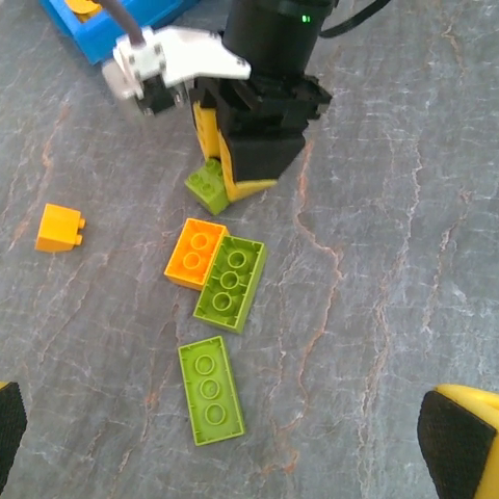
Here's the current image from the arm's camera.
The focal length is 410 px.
Placing cropped thumbnails of the orange cube at (60, 230) and the loose orange brick at (195, 253) side by side in their original left-to-right order, which would be at the left end, the loose orange brick at (195, 253) or the orange cube at (60, 230)?
Answer:
The orange cube
Sweeping your gaze from the left side of the picture, which of the loose orange brick at (195, 253) or the orange cube at (60, 230) would you notice later?
Answer:
The loose orange brick
